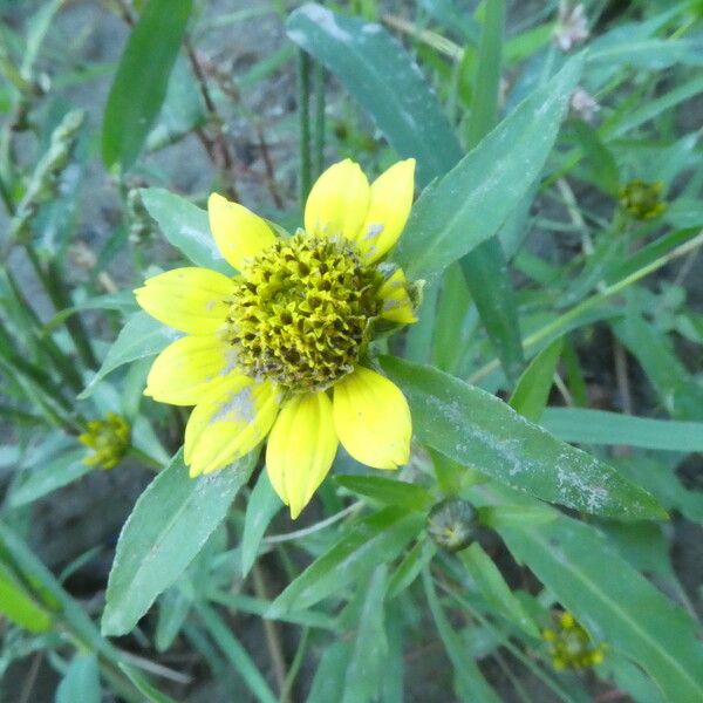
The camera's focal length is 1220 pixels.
Q1. For my lab report, what is the width of the yellow petal seen at (301, 449) in mm? Leave out the unit.
A1. 7

Q2. For my lab report, what is the width of the yellow flower seen at (289, 335) in mm? Leave out the unit.
A2. 39

Q3. Which of the yellow flower seen at (289, 335) and the green bud seen at (107, 441) is at the greater distance from the camera?
A3. green bud

Q4. Length of the yellow petal seen at (301, 449) in mm? Leave out the unit.
A4. 14

Q5. Please report the distance between the lens and the yellow petal seen at (301, 449). Answer in mm. Leave out the unit.
A5. 136

